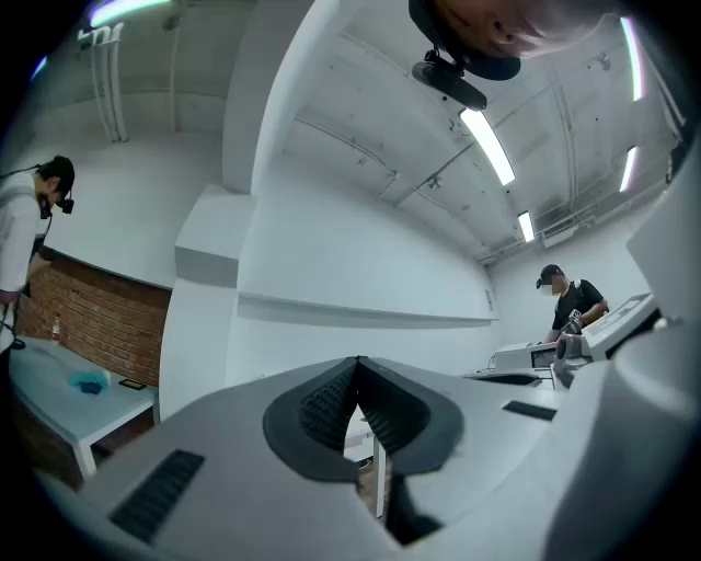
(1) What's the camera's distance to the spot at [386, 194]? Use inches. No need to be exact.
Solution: ~83 in.
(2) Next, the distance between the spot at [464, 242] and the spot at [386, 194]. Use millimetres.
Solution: ~2169 mm.
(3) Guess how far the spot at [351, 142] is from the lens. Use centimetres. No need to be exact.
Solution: ~147 cm.
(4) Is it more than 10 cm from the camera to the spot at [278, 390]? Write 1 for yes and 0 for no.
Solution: 0
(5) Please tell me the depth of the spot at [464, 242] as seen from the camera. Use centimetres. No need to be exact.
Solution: ~307 cm.
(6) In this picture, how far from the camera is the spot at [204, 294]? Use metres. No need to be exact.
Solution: ~0.77 m.
